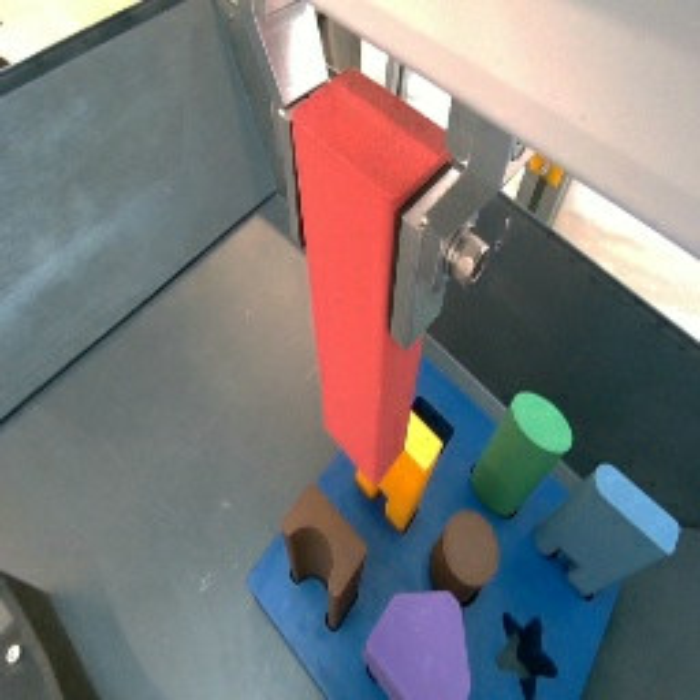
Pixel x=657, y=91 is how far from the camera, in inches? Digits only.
2.1
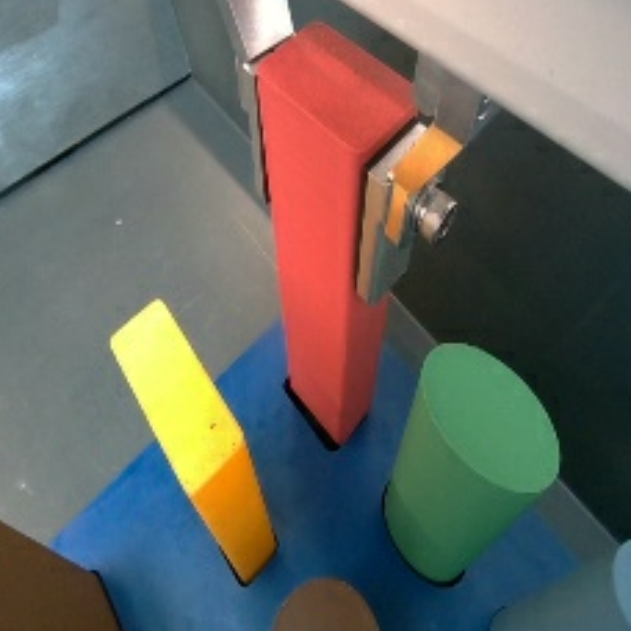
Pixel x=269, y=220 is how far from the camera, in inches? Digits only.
14.4
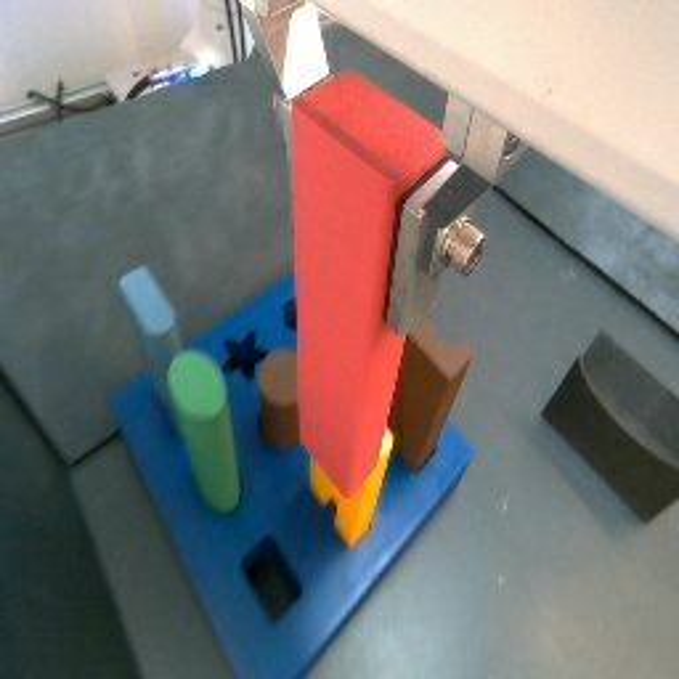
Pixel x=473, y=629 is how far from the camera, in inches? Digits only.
13.3
